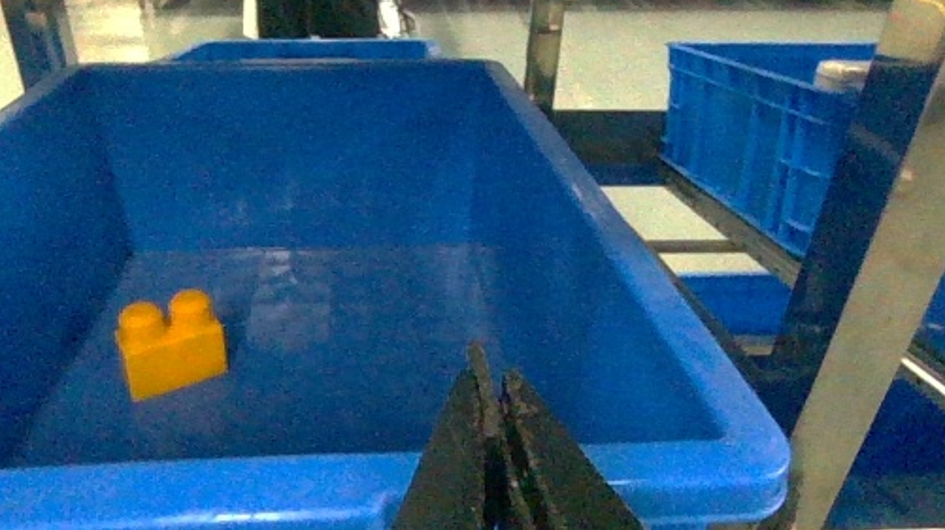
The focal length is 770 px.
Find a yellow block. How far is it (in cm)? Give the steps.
Position in the image: (180, 353)
Edges: (122, 355), (220, 330)
Size in the image = √((220 − 122)² + (355 − 330)²) = 101 px
Real size ≈ 6.2 cm
Depth = focal length × real size / size in the image = 770 × 6.2 / 101 = 47.3 cm
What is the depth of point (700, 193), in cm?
98.3
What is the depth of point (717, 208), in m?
0.928
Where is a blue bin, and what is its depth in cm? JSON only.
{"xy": [87, 504], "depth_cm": 18.9}
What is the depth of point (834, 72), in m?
0.921
